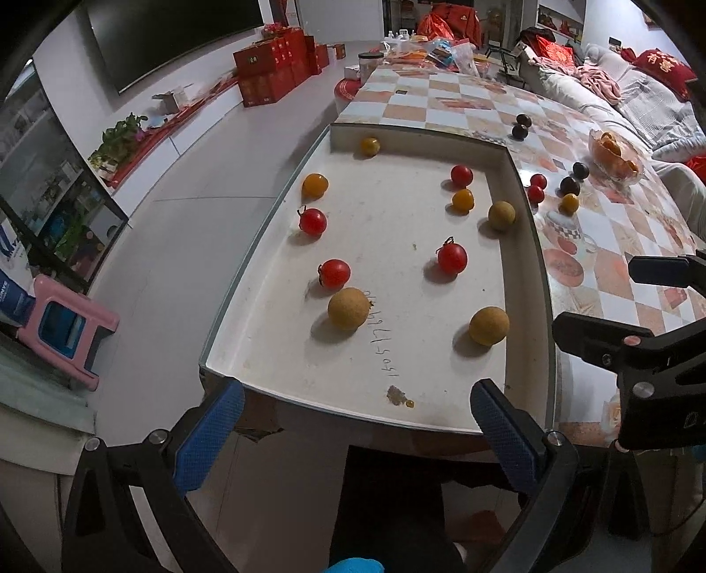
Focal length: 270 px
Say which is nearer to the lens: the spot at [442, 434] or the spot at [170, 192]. The spot at [442, 434]
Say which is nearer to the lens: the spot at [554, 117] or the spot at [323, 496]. The spot at [554, 117]
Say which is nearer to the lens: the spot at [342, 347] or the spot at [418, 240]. The spot at [342, 347]
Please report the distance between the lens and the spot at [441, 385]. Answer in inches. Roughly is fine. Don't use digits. Six inches
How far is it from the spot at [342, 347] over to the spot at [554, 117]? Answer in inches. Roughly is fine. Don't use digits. Twenty-five inches
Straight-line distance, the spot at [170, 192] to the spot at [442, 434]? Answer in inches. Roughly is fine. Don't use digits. Sixty-eight inches
